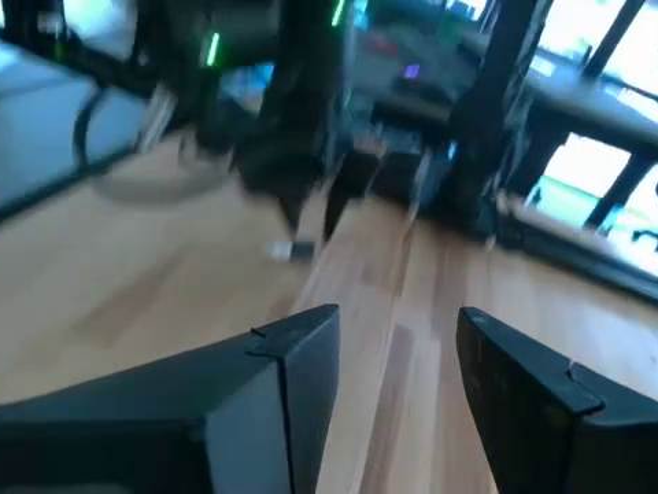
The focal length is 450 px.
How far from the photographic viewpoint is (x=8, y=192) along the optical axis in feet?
1.264

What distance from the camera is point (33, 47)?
1.945ft

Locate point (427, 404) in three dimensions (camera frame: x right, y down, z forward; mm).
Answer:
(75, 119, 331)

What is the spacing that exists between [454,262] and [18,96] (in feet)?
1.706

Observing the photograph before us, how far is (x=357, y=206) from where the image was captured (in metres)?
0.539

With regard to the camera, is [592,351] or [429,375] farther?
[592,351]

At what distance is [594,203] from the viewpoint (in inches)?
103.50

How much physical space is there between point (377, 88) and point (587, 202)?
2.476 meters

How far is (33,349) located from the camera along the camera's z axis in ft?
0.923

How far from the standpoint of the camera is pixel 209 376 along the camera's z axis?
0.197 feet

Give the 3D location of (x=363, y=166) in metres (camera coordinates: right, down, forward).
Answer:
(0.028, -0.062, 0.341)

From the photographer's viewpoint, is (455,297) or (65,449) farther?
(455,297)

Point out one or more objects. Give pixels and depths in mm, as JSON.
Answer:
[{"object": "bottle", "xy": [288, 250], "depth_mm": 432}]

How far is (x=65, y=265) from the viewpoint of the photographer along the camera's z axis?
341 millimetres

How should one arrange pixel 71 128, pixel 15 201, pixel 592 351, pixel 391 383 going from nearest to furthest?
pixel 391 383, pixel 15 201, pixel 592 351, pixel 71 128

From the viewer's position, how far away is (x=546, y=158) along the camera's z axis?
33.54 inches

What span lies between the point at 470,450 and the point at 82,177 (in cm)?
41.0

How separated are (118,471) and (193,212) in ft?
1.375
